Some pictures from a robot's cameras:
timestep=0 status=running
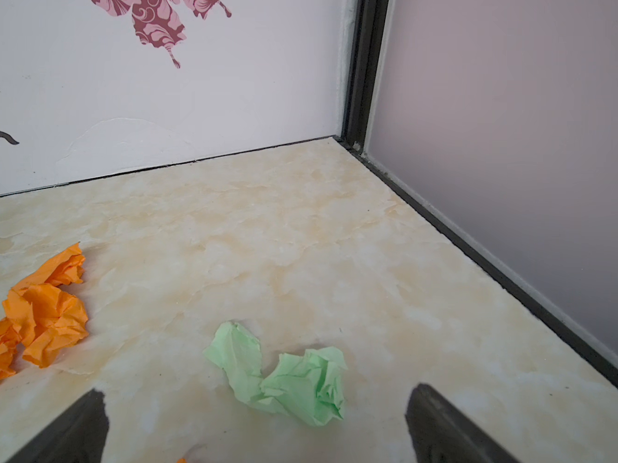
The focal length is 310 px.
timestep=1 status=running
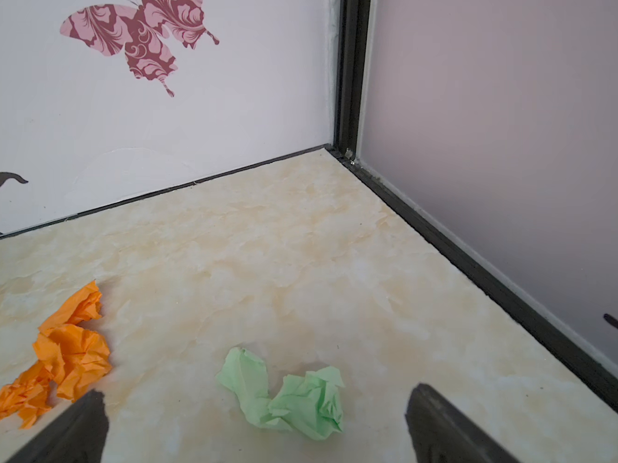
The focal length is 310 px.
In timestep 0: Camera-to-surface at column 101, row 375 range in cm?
19.1 cm
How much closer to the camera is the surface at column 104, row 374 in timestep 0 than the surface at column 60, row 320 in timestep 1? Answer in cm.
5.9 cm
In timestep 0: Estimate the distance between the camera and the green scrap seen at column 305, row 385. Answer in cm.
18.7 cm
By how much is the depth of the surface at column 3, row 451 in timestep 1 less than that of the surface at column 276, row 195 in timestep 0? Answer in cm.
17.0 cm
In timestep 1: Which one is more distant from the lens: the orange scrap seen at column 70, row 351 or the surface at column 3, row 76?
the surface at column 3, row 76
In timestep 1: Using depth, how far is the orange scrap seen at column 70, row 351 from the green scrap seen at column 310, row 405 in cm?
19.5 cm
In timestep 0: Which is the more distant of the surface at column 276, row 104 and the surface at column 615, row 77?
the surface at column 276, row 104
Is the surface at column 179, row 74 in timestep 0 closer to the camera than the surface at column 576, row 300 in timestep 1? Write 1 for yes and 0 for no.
0
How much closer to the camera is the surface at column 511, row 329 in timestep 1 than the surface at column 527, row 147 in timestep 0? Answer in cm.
4.5 cm
